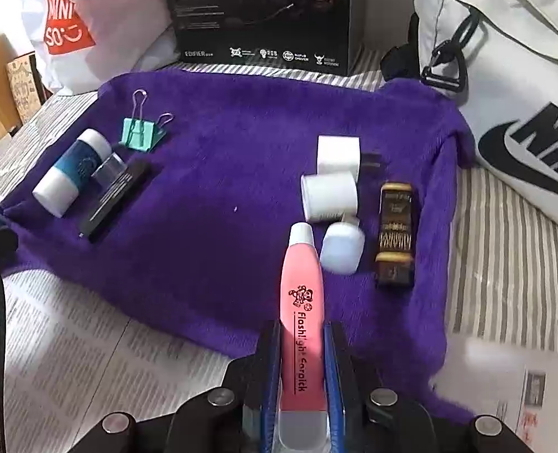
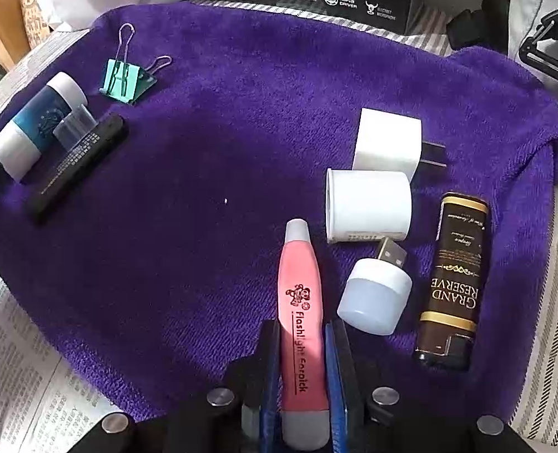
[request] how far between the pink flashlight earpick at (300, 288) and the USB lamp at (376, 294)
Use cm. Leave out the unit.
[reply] 2.8
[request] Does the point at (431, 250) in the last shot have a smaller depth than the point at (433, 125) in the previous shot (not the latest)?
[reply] yes
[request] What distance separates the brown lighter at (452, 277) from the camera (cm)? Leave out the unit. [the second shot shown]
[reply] 12.0
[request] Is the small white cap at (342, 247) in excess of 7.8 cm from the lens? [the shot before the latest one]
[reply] yes
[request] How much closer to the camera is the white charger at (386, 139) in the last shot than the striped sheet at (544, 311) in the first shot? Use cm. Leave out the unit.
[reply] 3.0
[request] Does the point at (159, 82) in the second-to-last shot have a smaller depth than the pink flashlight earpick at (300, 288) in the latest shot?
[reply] no
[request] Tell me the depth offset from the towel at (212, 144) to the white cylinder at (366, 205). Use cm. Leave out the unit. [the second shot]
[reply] -5.5
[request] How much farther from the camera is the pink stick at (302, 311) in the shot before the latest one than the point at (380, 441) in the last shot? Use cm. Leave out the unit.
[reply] 5.7
